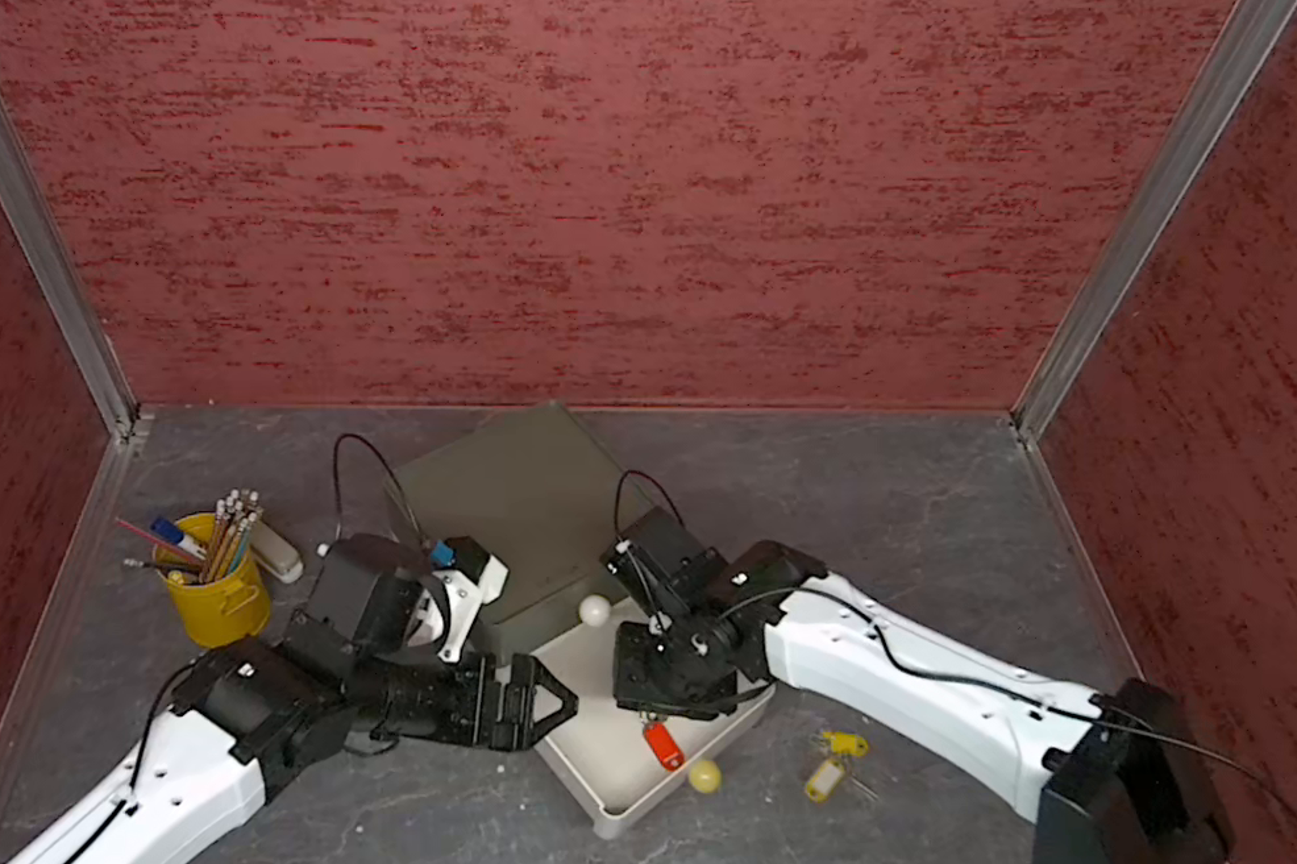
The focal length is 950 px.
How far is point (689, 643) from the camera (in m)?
0.621
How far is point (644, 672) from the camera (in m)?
0.773
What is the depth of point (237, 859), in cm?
87.5
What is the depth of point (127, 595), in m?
1.057
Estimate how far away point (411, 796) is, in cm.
91.1
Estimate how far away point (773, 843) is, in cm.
88.7
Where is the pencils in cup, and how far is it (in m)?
(210, 560), 0.937 m
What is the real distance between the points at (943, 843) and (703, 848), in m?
0.224
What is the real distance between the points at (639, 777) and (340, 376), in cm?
65.5
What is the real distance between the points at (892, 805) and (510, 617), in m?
0.432
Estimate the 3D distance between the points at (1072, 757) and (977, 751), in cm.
4.9
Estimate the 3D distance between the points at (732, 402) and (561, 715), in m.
0.686
